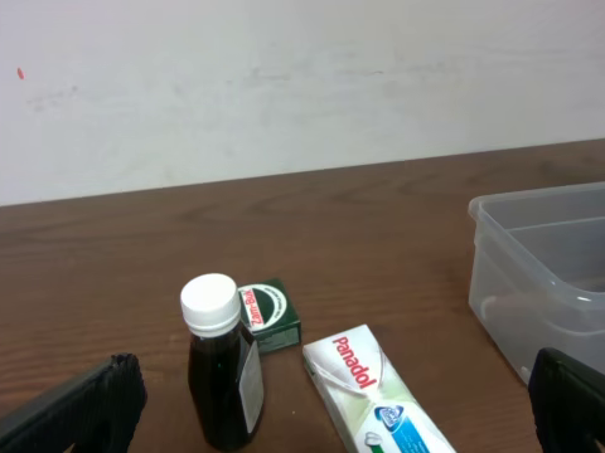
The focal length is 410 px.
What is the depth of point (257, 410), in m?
0.262
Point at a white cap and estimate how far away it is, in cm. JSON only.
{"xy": [211, 300], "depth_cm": 20.6}
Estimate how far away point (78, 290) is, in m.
0.392
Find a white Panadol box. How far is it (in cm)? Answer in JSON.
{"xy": [381, 420], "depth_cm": 23.3}
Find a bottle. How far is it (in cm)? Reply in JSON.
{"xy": [224, 378], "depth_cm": 22.0}
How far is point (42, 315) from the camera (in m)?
0.362
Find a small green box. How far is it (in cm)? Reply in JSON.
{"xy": [269, 312], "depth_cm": 32.1}
